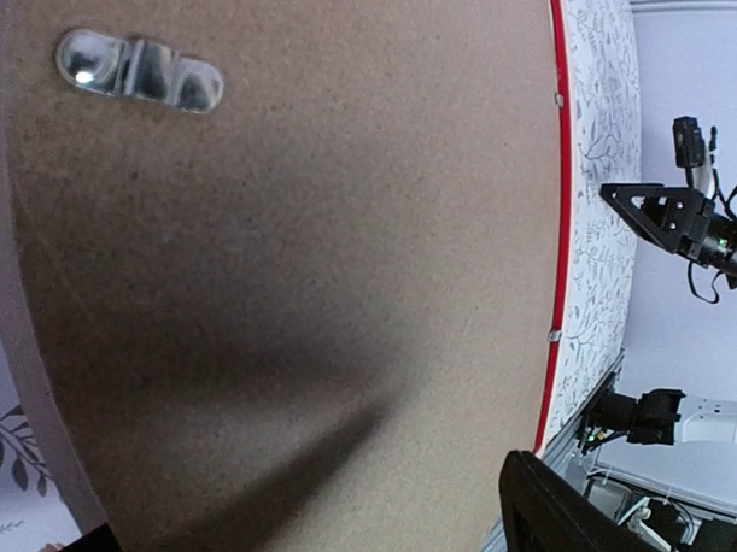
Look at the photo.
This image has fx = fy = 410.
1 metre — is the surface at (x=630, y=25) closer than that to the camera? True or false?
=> True
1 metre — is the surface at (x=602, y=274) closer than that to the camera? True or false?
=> True
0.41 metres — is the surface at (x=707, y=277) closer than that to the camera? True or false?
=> False
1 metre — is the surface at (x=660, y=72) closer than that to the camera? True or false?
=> True
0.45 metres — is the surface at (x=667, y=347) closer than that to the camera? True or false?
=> False
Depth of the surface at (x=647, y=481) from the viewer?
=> 695 millimetres
